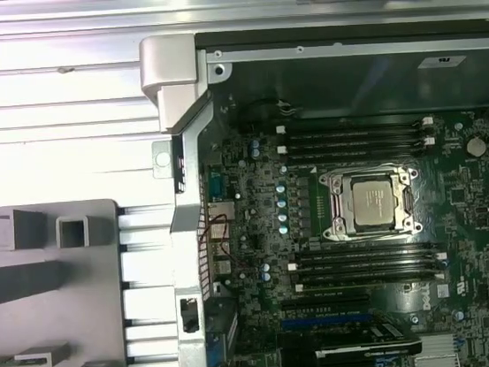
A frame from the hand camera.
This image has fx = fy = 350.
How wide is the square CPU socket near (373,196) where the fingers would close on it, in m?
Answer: 0.043
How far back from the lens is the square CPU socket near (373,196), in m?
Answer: 0.353
